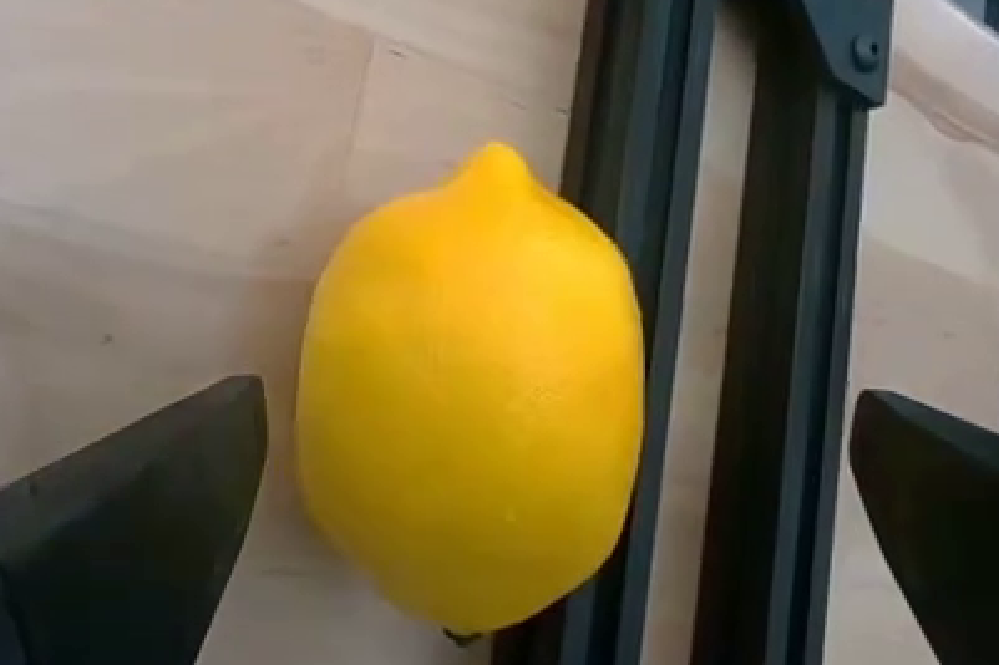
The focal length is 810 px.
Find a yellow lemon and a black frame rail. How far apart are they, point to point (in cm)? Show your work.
Yellow lemon: pixel (469, 422), depth ≈ 10.8 cm
Black frame rail: pixel (651, 198), depth ≈ 17.0 cm
Gap in the image plane ≈ 5.1 cm
Depth gap = 17.0 − 10.8 = 6.2 cm
Total distance = √(gap in the image plane² + depth gap²) = √(5.1² + 6.2²) = 8.0 cm
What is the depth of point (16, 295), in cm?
12.2
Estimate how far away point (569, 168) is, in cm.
17.8
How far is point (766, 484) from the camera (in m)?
0.182
